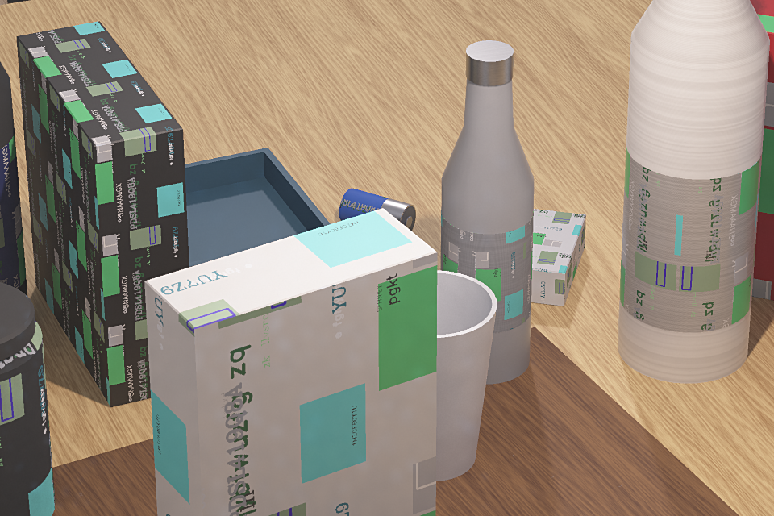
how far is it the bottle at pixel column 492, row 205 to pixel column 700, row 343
Approximately 0.18 m.

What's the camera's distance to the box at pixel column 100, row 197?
Approximately 1.79 m.

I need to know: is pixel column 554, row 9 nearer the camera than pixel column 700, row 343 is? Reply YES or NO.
NO.

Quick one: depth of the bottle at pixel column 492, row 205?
Approximately 1.82 m.

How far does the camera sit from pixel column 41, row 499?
Approximately 1.74 m.

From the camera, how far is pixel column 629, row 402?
Approximately 1.88 m.

